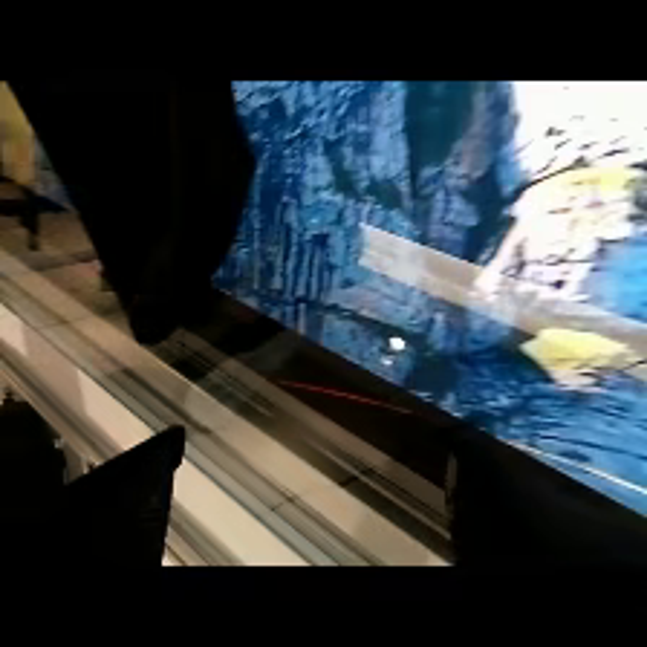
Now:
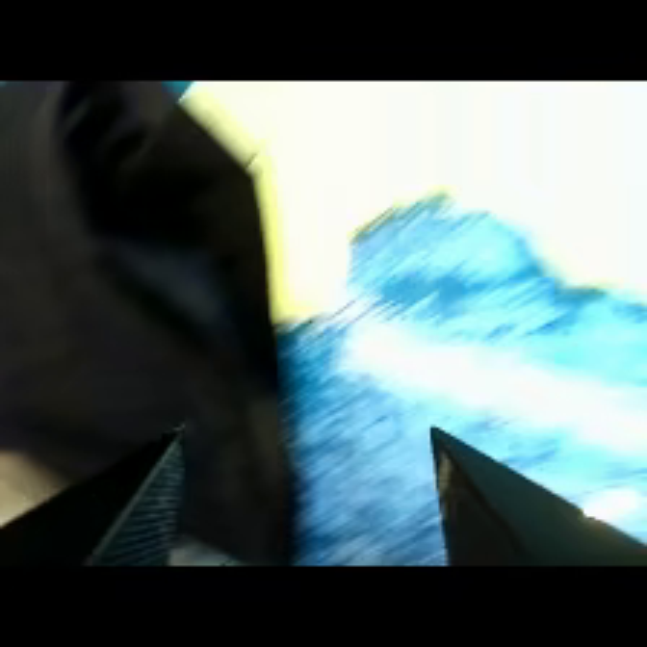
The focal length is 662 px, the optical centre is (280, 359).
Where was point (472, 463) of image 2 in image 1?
on the gripper
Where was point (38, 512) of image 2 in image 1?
on the gripper
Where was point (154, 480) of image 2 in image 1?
on the gripper
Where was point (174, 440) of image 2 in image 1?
on the gripper
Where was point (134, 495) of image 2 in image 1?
on the gripper
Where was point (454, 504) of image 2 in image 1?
on the gripper
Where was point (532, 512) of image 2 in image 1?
on the gripper
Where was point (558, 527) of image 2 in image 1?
on the gripper
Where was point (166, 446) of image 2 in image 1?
on the gripper
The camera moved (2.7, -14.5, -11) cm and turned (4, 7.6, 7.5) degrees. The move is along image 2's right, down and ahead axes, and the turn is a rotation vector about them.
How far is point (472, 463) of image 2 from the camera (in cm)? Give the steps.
In image 1: it moves with the camera, so can't triangulate
Depth: about 14.1 cm
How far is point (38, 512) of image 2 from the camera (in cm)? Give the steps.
In image 1: it moves with the camera, so can't triangulate
Depth: about 11.6 cm
